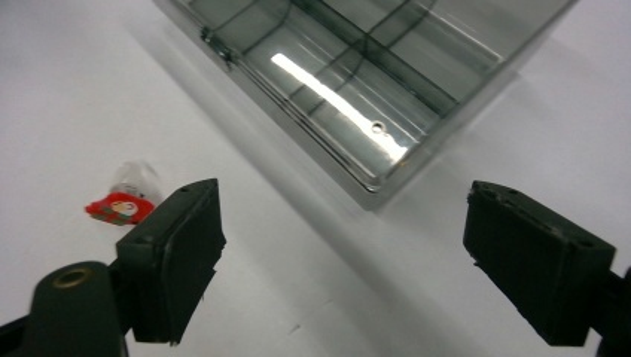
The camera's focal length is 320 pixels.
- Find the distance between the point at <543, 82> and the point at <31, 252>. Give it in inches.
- 11.1 in.
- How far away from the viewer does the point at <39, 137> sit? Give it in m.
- 0.190 m.
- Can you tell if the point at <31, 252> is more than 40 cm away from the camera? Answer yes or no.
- No.
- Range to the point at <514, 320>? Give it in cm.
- 13.5 cm.
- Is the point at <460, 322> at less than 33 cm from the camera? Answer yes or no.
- Yes.
